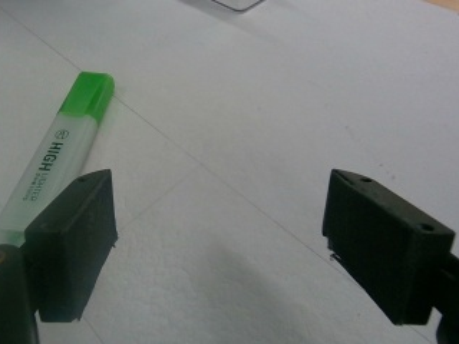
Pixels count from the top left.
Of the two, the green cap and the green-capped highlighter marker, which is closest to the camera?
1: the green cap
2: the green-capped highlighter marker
2
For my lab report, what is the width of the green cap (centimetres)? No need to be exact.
2 centimeters
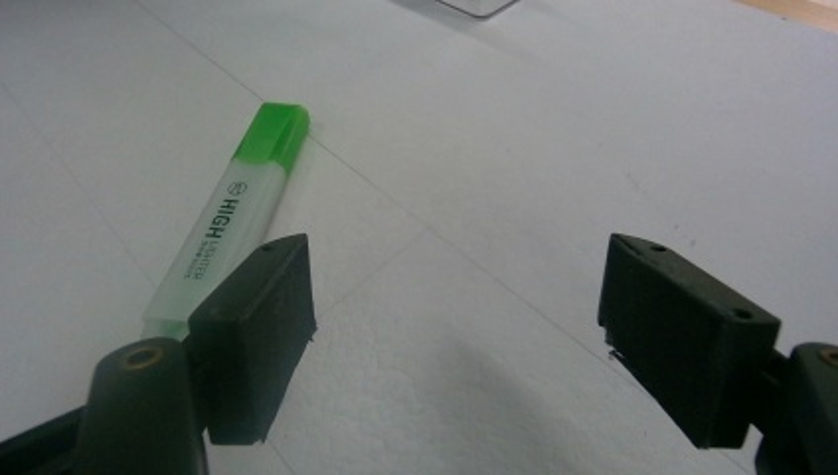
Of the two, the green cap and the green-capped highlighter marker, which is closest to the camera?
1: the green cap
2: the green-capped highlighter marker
2
